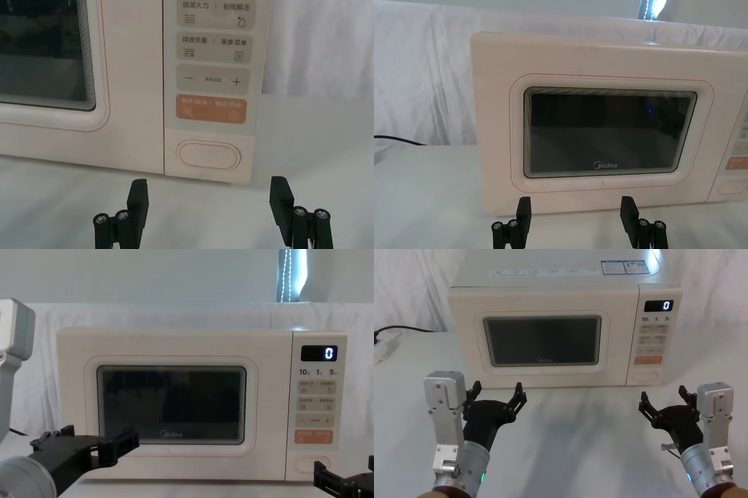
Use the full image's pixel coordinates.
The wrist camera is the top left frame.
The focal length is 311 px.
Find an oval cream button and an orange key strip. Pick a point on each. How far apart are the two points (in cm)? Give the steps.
Oval cream button: at (209, 154), depth ≈ 27.8 cm
Orange key strip: at (212, 109), depth ≈ 25.9 cm
Offset in the image plane ≈ 4.2 cm
Depth offset = 27.8 − 25.9 = 1.9 cm
Total distance = √(offset in the image plane² + depth offset²) = √(4.2² + 1.9²) = 4.6 cm
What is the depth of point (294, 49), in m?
0.560
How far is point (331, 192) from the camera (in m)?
0.300
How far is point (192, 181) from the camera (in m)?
0.307
